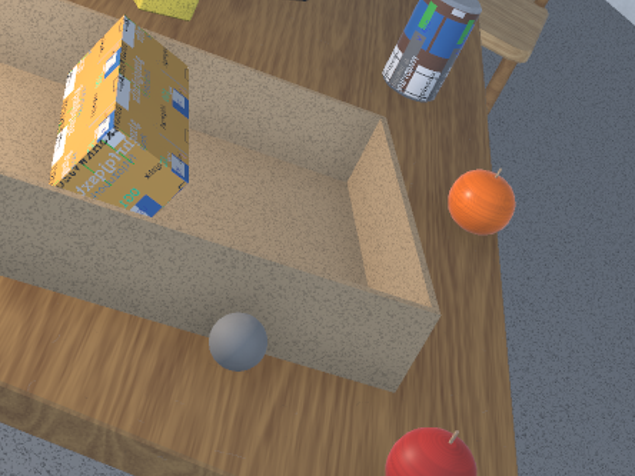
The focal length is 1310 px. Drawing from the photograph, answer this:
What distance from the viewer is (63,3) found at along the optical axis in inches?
42.58

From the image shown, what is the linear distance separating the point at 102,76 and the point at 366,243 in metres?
0.261

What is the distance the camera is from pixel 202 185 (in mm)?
1081

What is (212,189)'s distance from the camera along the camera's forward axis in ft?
3.552

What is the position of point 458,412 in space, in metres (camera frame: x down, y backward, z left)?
(0.130, -0.972, -0.105)

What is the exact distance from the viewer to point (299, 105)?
3.778 feet

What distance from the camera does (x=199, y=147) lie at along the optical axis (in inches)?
44.59

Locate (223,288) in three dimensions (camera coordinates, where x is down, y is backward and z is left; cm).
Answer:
(3.4, -89.4, 6.4)

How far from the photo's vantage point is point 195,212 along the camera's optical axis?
104.1 cm

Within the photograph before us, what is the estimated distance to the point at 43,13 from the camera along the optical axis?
1.085 m

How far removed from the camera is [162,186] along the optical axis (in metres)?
0.933

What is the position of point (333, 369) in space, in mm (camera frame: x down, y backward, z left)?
(95, -941, -12)

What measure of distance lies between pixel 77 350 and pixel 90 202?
0.096 metres

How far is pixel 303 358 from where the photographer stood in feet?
3.060
